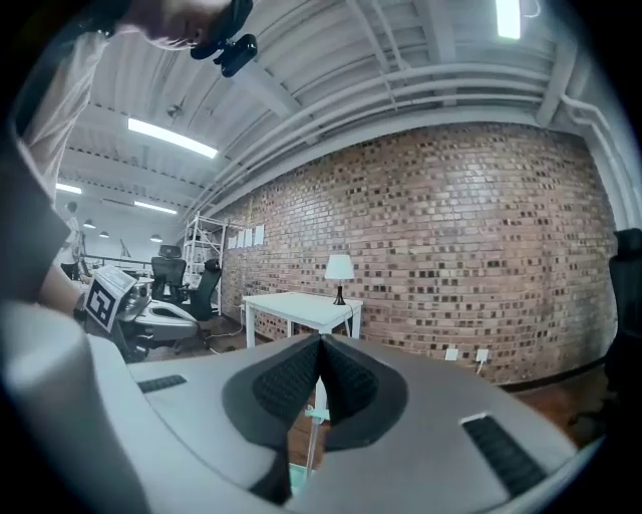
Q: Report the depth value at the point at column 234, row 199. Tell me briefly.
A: The point at column 234, row 199 sits 2.63 m from the camera.
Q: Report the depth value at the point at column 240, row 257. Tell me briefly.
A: The point at column 240, row 257 sits 2.23 m from the camera.
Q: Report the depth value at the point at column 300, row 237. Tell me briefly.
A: The point at column 300, row 237 sits 1.61 m from the camera.
